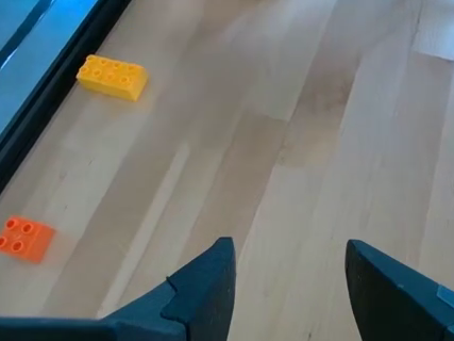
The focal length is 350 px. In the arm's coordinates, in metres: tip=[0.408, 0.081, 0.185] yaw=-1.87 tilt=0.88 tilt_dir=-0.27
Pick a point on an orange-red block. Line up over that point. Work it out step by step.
Orange-red block: pixel (24, 239)
Spot straight below the gripper: (280, 339)
Offset right in the image ≈ -0.216 m
Offset up in the image ≈ 0.077 m
Image right, in the arm's axes = (cos(yaw), sin(yaw)) = (cos(-1.87), sin(-1.87)) = (-0.295, -0.956)
Image up, in the arm's axes = (-sin(yaw), cos(yaw)) = (0.956, -0.295)
Move = offset right * image right + offset up * image up = -0.216 * (-0.295, -0.956) + 0.077 * (0.956, -0.295) = (0.137, 0.184) m
Goal = tip + move = (0.408, 0.081) + (0.137, 0.184) = (0.545, 0.265) m
Distance to move = sqrt(0.137^2 + 0.184^2) = 0.229 m
Lined up already (within 0.02 m)? 0.229 >= 0.02, so no
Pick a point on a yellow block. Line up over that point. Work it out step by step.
Yellow block: pixel (112, 78)
Spot straight below the gripper: (280, 339)
Offset right in the image ≈ -0.167 m
Offset up in the image ≈ 0.245 m
Image right, in the arm's axes = (cos(yaw), sin(yaw)) = (cos(-1.87), sin(-1.87)) = (-0.295, -0.956)
Image up, in the arm's axes = (-sin(yaw), cos(yaw)) = (0.956, -0.295)
Move = offset right * image right + offset up * image up = -0.167 * (-0.295, -0.956) + 0.245 * (0.956, -0.295) = (0.283, 0.087) m
Goal = tip + move = (0.408, 0.081) + (0.283, 0.087) = (0.691, 0.168) m
Distance to move = sqrt(0.283^2 + 0.087^2) = 0.296 m
Lined up already (within 0.02 m)? 0.296 >= 0.02, so no
